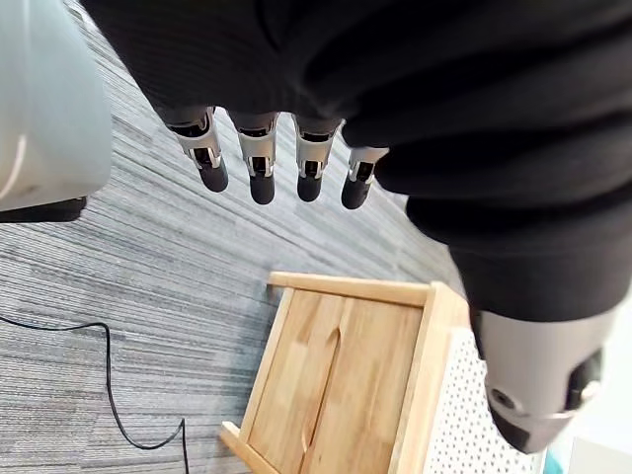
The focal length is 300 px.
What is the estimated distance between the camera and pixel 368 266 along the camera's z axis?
1020 mm

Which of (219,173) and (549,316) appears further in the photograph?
(219,173)

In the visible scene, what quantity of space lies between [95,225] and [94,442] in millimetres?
374

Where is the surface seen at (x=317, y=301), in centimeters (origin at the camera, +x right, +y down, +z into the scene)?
(-1.6, 10.6, 57.9)

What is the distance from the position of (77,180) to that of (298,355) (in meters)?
0.484

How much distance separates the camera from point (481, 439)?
37.2 centimetres

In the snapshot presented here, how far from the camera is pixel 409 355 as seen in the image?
1.330ft

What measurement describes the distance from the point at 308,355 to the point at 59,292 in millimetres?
421

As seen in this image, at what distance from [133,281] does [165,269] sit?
0.057 metres

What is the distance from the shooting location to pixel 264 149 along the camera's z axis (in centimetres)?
14.1

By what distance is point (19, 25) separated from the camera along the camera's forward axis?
4.23 inches

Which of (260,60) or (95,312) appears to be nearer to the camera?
(260,60)

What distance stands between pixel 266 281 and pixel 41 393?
433 mm

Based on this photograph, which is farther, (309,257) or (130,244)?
(309,257)

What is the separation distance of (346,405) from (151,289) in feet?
1.351

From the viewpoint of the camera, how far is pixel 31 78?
111 millimetres

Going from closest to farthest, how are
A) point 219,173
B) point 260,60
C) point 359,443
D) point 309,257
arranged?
point 260,60 < point 219,173 < point 359,443 < point 309,257

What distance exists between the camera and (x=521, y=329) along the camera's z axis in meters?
0.069

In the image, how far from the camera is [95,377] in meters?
0.509

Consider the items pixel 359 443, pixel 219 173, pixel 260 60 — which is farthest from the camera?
pixel 359 443

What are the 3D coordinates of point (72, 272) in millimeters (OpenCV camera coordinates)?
(-415, 40, 486)

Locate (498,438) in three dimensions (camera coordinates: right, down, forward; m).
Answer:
(0.210, 0.232, 0.362)

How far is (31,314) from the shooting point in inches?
17.78
